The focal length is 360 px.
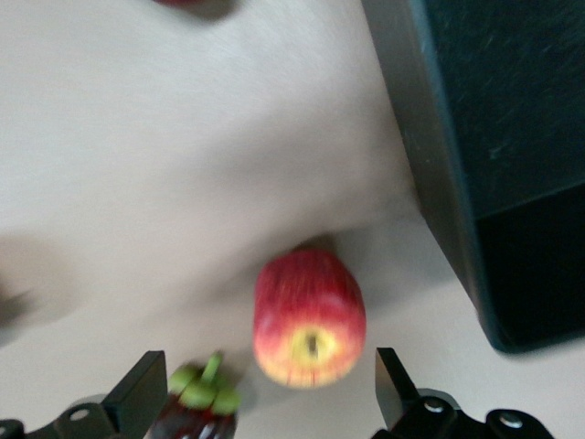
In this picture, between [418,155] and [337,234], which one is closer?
[418,155]

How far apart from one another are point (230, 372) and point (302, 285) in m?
0.133

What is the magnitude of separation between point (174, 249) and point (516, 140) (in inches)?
8.70

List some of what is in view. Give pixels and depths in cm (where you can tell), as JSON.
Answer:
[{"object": "red-yellow apple", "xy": [309, 318], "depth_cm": 18.0}, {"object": "dark mangosteen", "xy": [194, 409], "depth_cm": 23.8}, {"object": "box wall", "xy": [430, 183]}]

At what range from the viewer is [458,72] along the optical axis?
7.51 inches

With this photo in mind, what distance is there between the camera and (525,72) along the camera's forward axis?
0.190 meters

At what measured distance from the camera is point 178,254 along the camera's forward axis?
9.27 inches

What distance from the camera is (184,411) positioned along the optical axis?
238 millimetres

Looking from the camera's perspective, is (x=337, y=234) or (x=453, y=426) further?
(x=337, y=234)

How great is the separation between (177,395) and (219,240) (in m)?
0.115

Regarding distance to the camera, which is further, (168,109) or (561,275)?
(168,109)

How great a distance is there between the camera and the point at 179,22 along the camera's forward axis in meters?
0.183

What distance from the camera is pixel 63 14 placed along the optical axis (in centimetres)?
18.2

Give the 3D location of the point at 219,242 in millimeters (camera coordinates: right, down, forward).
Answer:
(-49, 13, 232)

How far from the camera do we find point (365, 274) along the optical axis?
9.50 inches

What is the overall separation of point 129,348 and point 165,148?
158 millimetres

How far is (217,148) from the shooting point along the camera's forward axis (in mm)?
209

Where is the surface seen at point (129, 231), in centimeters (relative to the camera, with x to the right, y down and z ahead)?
(-10.8, 0.5, 22.9)
